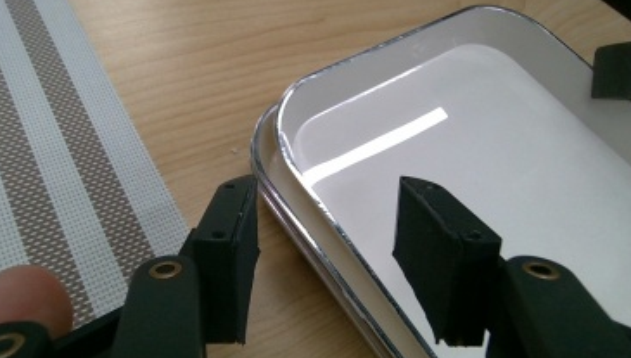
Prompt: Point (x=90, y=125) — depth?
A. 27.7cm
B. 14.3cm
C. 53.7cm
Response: B

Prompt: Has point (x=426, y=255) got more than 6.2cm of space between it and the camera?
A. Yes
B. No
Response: A

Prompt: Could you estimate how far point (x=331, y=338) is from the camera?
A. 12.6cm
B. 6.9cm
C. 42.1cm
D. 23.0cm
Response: A

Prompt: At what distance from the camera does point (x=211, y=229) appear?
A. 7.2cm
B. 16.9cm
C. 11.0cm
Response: A

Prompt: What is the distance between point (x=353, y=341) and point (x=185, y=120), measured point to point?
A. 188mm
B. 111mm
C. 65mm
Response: B

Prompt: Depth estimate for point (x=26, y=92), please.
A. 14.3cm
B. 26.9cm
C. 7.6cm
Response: A

